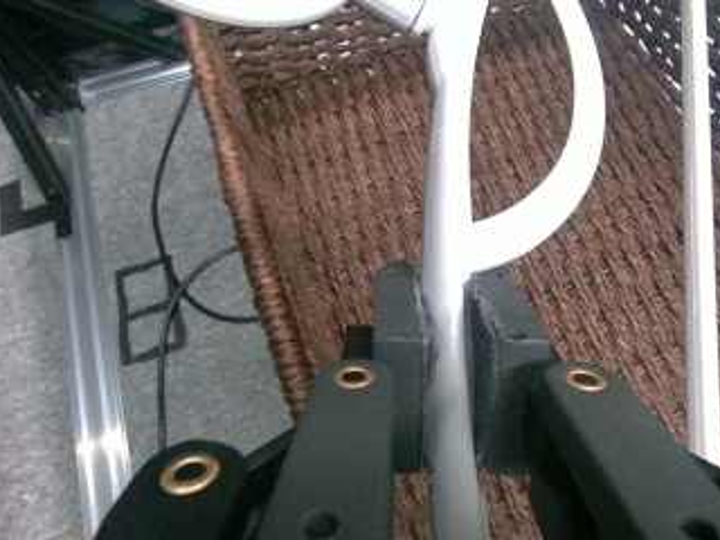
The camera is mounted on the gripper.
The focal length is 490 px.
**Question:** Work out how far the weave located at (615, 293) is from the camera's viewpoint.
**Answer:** 9.8 inches

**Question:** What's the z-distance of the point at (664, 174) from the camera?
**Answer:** 10.6 inches

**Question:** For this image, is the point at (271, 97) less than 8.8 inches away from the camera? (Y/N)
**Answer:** N

